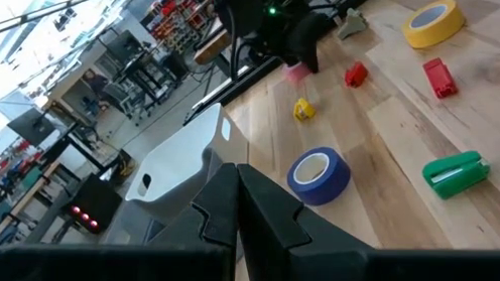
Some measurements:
> How far apart are the fingertips and the blue roll, in mm?
Around 257 mm to the blue roll.
